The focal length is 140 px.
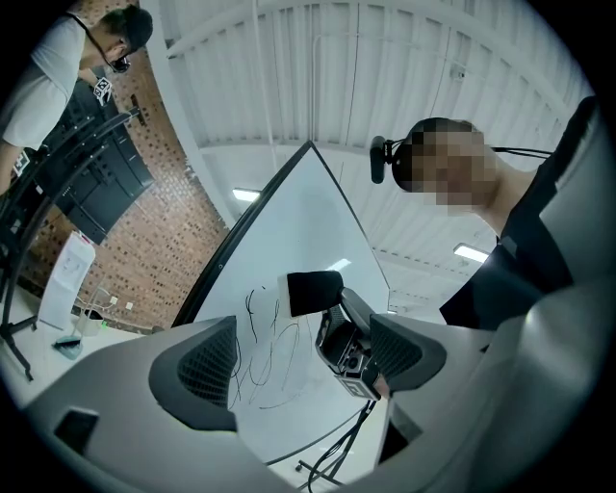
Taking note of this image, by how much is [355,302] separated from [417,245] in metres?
2.76

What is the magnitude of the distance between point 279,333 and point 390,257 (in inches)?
119.07

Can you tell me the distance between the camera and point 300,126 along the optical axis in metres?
1.35

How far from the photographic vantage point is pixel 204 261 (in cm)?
245.4

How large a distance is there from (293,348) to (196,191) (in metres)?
2.63

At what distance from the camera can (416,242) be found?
2169 millimetres

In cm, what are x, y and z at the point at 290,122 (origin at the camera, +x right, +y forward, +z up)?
(-17.7, 133.6, 136.5)

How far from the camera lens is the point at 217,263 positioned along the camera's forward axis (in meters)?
0.18

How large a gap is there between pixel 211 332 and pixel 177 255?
2.68 metres

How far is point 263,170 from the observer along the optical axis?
1.87m

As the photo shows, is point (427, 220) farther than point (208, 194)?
No

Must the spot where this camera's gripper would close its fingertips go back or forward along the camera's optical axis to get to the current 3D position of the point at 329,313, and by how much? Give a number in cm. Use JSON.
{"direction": "forward", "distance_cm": 12.4}

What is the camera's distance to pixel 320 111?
1.16m

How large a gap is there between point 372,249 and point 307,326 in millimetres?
626

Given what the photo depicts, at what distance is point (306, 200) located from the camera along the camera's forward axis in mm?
362

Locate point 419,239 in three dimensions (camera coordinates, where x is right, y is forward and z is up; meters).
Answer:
(1.912, 2.090, 0.090)

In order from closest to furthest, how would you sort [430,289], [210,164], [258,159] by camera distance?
[258,159], [210,164], [430,289]

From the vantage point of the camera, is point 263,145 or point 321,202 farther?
point 263,145

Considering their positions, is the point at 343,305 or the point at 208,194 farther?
the point at 208,194

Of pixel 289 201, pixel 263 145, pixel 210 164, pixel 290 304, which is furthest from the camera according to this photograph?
pixel 210 164

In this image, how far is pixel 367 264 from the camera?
27.16 inches

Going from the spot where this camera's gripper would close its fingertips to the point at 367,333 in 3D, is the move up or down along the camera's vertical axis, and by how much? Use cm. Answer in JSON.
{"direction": "down", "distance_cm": 8.0}

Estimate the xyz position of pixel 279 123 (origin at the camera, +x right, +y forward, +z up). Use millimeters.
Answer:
(-303, 1367, 1389)

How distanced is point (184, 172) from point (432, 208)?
3527mm

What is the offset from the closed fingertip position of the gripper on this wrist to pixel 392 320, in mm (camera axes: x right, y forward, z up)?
(40, -41, 11)

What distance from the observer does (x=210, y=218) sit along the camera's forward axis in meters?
2.38

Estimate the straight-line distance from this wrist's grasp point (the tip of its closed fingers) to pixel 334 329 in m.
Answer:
0.15
